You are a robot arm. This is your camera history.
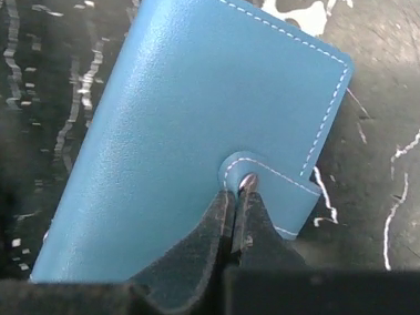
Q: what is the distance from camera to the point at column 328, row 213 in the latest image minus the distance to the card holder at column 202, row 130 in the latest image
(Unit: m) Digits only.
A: 0.07
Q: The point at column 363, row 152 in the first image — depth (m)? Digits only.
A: 0.20
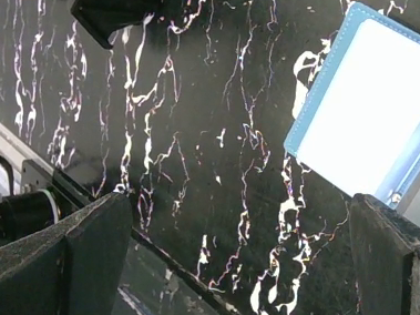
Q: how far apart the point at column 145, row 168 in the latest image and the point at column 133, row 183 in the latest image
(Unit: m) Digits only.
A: 0.03
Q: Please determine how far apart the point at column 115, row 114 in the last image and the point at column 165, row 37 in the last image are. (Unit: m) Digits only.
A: 0.11
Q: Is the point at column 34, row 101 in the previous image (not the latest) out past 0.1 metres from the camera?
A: Yes.
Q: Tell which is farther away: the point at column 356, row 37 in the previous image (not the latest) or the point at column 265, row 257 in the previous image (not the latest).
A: point at column 356, row 37 in the previous image (not the latest)
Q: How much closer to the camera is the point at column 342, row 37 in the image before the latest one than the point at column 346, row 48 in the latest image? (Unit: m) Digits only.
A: 0.07
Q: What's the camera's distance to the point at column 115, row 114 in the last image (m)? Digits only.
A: 0.50
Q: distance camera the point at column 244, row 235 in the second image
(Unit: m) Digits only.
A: 0.38
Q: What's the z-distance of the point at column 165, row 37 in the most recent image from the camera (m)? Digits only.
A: 0.43
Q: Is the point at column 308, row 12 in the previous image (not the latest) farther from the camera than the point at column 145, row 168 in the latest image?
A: No.
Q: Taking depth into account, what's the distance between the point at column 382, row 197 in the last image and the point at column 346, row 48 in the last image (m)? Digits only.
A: 0.09
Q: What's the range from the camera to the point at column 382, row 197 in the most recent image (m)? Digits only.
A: 0.27
